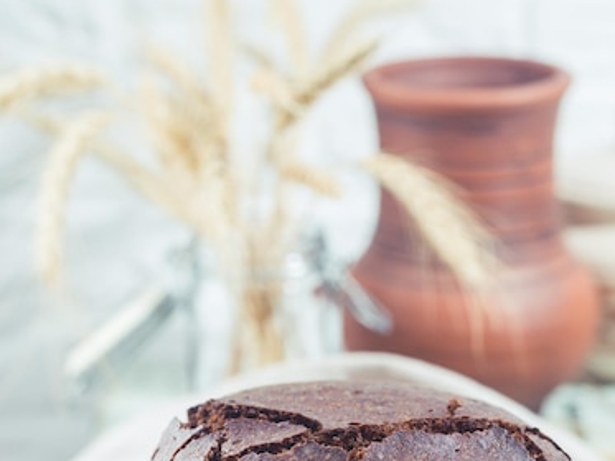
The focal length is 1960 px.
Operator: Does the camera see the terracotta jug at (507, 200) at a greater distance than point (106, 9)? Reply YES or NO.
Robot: NO
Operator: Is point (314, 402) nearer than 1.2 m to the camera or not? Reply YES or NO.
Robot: YES
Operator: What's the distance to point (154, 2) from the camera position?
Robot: 148.7 cm or so.
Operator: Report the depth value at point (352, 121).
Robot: About 152.8 cm.
